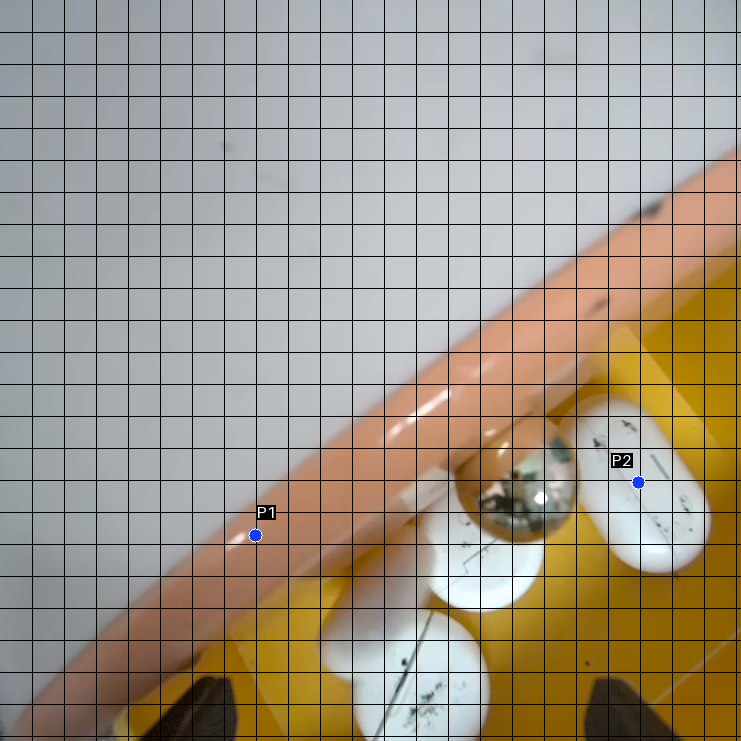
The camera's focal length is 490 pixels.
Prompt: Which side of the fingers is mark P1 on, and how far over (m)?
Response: left 0.017

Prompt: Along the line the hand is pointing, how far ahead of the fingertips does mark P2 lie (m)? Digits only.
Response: 0.087

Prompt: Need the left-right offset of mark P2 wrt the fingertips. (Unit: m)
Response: right 0.083

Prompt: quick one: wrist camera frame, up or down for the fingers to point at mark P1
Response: up

